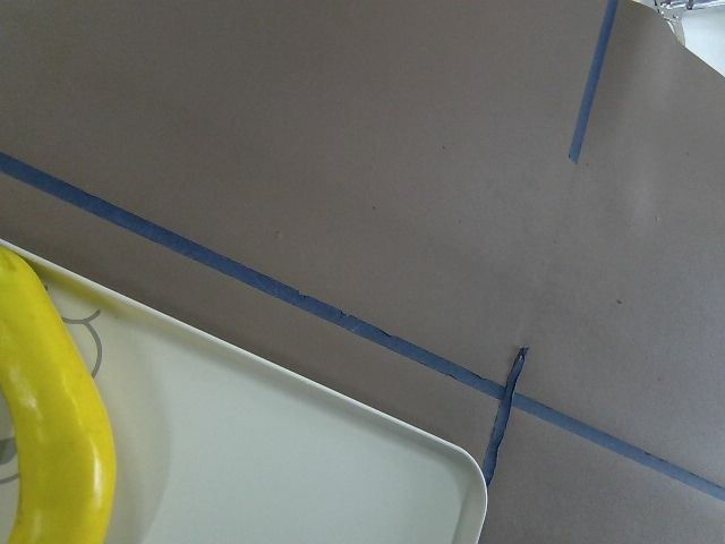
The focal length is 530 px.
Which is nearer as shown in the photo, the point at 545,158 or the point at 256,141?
the point at 256,141

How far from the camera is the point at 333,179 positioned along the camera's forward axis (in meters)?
0.36

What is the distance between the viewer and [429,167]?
15.31 inches

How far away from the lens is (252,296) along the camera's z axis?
325 millimetres

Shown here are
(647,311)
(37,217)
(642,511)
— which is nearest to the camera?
(37,217)

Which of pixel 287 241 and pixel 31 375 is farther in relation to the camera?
pixel 287 241

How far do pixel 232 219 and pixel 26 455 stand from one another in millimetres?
164

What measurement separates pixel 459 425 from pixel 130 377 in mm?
211

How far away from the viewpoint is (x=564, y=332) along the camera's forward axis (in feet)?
1.33

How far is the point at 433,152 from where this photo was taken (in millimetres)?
392

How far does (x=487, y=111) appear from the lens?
41.7 cm

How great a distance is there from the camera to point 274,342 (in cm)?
32.5

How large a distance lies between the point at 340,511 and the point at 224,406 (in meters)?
0.10

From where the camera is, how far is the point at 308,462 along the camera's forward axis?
0.32m

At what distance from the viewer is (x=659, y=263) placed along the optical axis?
0.46m

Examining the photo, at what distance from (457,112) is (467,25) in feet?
0.26

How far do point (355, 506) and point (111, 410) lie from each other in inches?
6.00

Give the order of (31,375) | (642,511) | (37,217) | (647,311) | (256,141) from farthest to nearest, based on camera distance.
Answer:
(647,311), (642,511), (256,141), (37,217), (31,375)

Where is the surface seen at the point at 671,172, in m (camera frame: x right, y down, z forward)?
(0.282, -0.094, 0.482)

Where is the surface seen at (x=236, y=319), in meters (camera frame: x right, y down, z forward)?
(-0.077, 0.027, 0.319)

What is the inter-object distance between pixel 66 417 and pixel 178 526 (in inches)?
3.49

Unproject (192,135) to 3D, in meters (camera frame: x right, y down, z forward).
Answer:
(-0.107, -0.087, 0.329)

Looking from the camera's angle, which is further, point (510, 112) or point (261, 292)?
point (510, 112)
